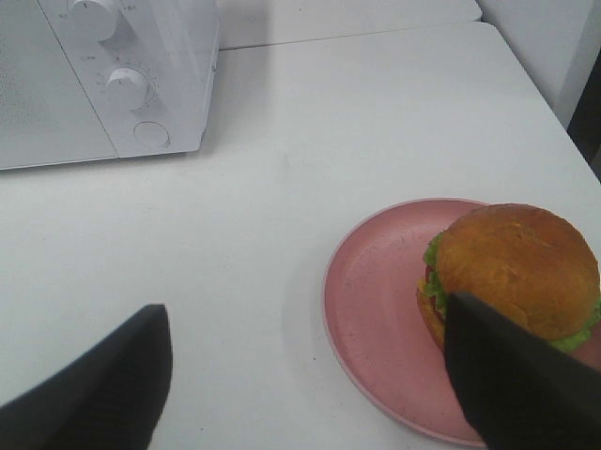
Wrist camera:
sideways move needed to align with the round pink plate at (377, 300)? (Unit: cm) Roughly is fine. 7 cm right
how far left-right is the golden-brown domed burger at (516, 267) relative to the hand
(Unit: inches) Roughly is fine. 5 in right
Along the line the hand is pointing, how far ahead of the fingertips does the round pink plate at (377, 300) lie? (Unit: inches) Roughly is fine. 10 in
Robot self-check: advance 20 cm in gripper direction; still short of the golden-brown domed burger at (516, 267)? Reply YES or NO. NO
